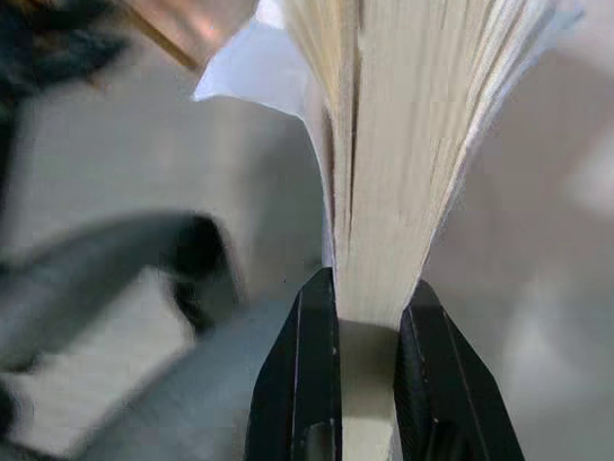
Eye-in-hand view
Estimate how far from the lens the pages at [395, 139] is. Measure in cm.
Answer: I'd estimate 7.4 cm.
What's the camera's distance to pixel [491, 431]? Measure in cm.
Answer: Roughly 6.5 cm.
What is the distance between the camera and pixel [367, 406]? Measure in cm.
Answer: Depth: 9.1 cm.
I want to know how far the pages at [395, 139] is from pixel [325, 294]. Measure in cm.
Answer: Looks like 3.1 cm.
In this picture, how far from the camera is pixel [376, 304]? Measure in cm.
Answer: It's 8.2 cm away.
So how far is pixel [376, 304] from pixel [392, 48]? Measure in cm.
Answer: They're about 4.3 cm apart.
